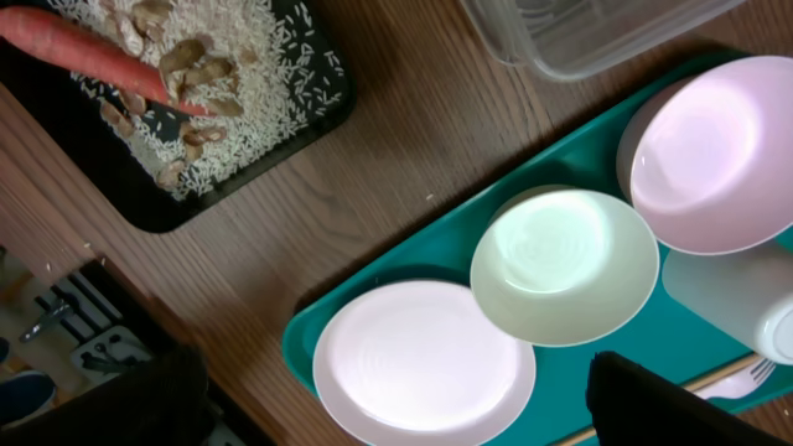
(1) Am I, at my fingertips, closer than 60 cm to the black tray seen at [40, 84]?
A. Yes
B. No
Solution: A
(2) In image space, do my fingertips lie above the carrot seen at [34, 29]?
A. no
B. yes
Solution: A
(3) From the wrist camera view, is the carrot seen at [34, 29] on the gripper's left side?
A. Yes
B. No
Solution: A
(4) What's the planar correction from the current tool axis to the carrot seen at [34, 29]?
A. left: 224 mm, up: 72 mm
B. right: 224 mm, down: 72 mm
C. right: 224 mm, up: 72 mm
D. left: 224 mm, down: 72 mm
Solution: A
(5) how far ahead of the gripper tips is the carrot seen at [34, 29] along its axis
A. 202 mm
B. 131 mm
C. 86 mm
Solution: A
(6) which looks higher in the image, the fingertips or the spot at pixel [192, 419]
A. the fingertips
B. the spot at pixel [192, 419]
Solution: A
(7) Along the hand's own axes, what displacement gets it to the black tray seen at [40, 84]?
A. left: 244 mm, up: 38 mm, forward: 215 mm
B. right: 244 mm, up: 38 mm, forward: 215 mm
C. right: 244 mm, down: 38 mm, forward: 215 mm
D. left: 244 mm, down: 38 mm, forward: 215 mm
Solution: A
